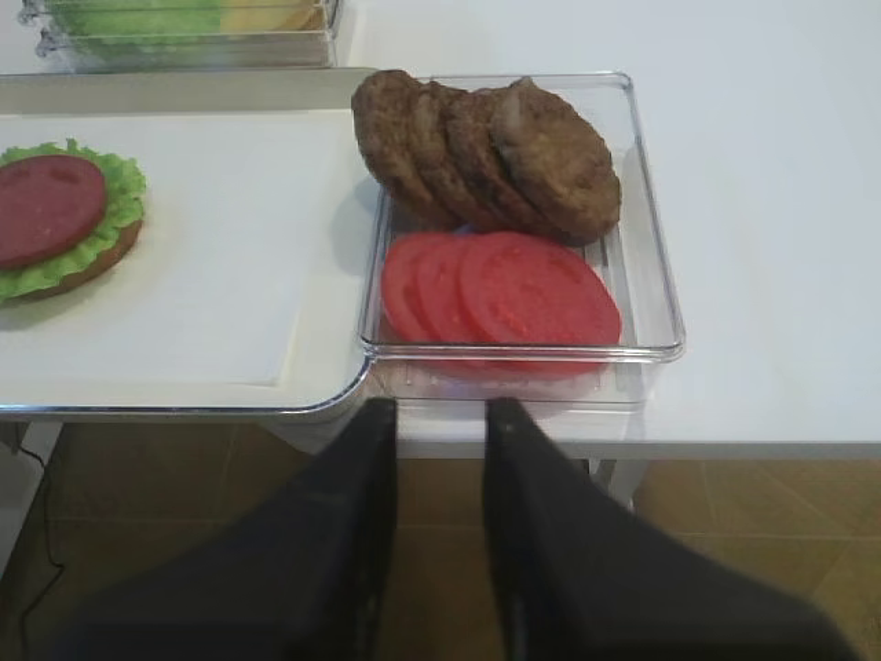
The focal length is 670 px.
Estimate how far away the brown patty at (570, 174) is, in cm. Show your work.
Actual size ≈ 8.7 cm
Endpoints: (501, 97), (614, 223)
Size in the image = √((614 - 501)² + (223 - 97)²) = 169 px
Distance from the camera = focal length × actual size / size in the image = 670 × 8.7 / 169 = 34.5 cm
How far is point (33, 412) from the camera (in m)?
0.295
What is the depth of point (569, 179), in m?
0.344
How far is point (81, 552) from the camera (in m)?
1.152
